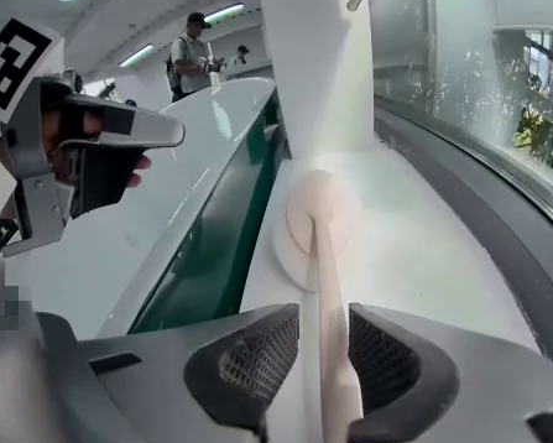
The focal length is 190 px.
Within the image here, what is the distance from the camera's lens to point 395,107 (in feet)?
1.565

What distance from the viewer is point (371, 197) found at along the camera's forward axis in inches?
10.09

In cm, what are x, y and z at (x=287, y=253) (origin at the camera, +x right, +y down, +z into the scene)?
(0.9, 2.7, 15.8)

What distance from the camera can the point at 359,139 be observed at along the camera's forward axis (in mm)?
371

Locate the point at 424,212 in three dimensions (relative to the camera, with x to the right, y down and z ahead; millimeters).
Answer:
(198, -10, 201)

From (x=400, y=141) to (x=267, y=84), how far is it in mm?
555

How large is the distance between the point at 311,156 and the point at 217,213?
303mm

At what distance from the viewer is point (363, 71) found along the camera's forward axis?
278 mm

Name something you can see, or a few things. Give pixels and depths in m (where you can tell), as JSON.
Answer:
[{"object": "long handle", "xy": [324, 352]}, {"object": "white pillar", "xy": [303, 42], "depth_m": 0.268}]

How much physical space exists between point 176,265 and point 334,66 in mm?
412

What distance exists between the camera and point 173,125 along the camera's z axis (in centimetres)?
14.4

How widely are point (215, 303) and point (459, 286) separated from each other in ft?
0.792

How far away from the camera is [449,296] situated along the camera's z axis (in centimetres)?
12.2

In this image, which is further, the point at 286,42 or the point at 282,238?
the point at 286,42

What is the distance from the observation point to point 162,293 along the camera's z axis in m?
0.119

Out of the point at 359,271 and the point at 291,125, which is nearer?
the point at 359,271

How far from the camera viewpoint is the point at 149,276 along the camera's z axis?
117 mm
